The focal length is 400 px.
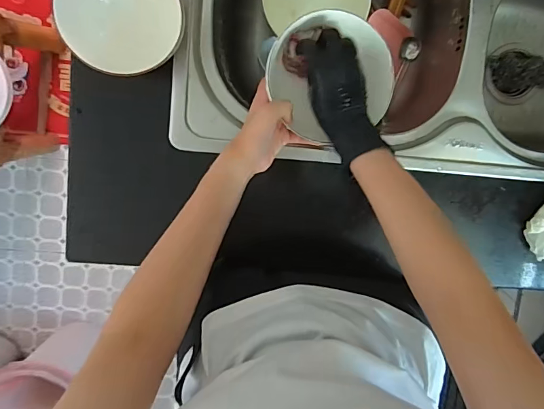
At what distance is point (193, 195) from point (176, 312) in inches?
4.50

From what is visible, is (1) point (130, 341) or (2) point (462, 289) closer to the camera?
(2) point (462, 289)

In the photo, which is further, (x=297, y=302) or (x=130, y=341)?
(x=297, y=302)

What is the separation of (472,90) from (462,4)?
0.122 meters

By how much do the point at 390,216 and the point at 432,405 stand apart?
0.169 metres

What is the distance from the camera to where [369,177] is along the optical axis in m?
0.410

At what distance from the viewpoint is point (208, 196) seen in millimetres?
433

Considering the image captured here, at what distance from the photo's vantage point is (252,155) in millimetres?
447

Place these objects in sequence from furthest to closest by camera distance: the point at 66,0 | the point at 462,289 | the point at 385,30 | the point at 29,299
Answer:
the point at 29,299 > the point at 385,30 > the point at 66,0 > the point at 462,289

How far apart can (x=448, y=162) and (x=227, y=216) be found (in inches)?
11.54

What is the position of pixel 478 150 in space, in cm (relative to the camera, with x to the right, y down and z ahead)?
(27.7, -7.3, 49.9)

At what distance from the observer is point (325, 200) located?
24.26 inches

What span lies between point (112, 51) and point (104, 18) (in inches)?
1.44

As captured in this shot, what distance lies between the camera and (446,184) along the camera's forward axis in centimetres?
51.7

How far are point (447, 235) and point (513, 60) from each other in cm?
46.1

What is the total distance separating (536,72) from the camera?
0.621m

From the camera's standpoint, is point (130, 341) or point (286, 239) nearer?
point (130, 341)

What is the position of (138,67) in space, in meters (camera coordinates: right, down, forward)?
(-0.147, -0.155, 0.454)

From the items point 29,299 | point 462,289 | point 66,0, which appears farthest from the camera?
point 29,299

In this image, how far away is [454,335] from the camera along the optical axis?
32.4 cm

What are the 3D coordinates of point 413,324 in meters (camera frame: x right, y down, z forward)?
(0.159, 0.130, 0.447)

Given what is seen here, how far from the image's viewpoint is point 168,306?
1.315ft

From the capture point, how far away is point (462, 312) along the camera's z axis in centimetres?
31.8
